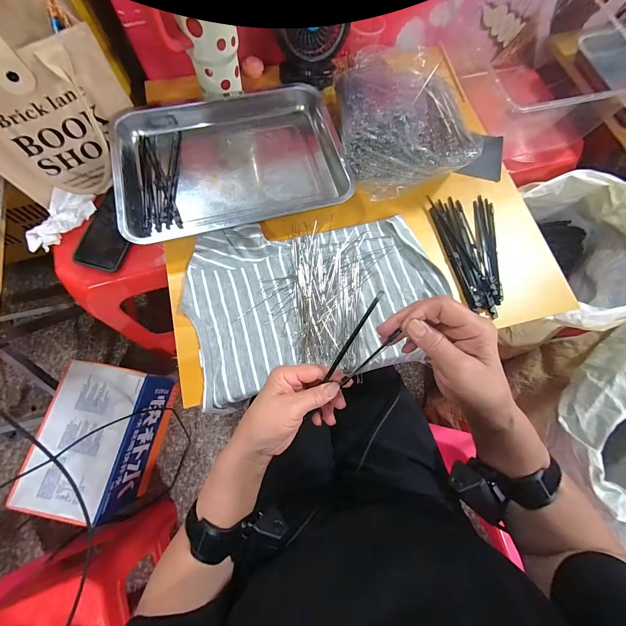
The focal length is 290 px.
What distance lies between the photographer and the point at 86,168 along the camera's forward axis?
499mm

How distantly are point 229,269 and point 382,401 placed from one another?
1.092 feet

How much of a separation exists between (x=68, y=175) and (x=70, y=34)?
203mm

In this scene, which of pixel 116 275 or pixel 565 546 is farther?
pixel 116 275

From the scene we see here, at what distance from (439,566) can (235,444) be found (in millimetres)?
204

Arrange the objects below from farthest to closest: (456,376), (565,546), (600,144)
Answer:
(600,144)
(565,546)
(456,376)

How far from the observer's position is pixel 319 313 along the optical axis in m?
0.408

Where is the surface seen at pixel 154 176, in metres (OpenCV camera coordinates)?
(-0.257, -0.221, 0.466)

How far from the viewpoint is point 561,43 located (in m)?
0.670

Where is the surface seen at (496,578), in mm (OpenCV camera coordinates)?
(144, 208, 225)

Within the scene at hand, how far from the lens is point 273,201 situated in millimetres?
467

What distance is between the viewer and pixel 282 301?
0.420 metres

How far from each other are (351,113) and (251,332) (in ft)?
1.204

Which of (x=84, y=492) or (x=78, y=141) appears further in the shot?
(x=84, y=492)

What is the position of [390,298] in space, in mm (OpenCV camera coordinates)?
(115, -21, 425)

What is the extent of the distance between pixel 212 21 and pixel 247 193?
0.224 m

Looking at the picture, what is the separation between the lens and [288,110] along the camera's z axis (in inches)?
20.30

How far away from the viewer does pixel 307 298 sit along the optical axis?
414 millimetres

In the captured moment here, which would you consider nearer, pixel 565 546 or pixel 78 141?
pixel 565 546

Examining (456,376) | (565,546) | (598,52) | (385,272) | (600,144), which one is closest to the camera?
(456,376)

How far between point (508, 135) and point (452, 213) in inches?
13.98

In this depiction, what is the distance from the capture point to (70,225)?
51.5 cm

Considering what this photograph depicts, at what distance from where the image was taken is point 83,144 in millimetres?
470
